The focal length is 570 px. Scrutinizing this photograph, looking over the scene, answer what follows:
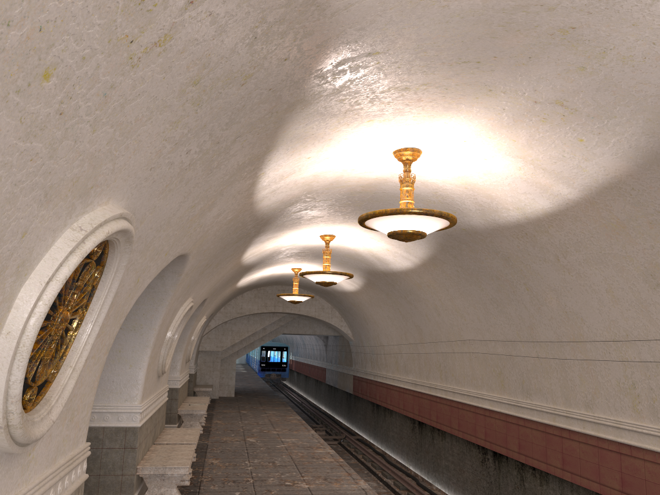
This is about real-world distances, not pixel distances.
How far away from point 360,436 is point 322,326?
4.73 m

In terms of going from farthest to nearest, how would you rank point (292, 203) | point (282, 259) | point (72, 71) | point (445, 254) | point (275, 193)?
1. point (282, 259)
2. point (445, 254)
3. point (292, 203)
4. point (275, 193)
5. point (72, 71)

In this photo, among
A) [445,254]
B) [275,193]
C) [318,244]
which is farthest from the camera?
[318,244]

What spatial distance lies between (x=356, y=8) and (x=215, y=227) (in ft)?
11.2

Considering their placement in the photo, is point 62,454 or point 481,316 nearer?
point 62,454

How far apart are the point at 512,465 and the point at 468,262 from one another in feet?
11.4

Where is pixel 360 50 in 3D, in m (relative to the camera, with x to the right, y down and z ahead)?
(0.19, -1.21, 3.50)

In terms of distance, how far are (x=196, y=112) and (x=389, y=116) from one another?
2.44 m

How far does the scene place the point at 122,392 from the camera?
6818 mm

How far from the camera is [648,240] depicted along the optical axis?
545 centimetres

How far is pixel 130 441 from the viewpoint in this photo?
6.74 metres

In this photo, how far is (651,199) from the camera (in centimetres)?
506

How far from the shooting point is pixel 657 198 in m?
5.00

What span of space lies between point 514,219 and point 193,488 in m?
5.58

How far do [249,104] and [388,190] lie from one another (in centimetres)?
427

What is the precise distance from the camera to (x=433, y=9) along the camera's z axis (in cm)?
328

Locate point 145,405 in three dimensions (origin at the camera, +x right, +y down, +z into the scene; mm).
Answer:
(-2309, 1978, 7146)

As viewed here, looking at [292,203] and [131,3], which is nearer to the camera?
[131,3]

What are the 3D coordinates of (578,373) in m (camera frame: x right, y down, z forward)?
(3.25, 1.65, 7.47)

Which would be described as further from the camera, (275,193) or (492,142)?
(275,193)

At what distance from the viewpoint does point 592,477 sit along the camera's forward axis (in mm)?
7184

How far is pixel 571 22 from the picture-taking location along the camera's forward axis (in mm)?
3538

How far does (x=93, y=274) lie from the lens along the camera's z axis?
3.00 m
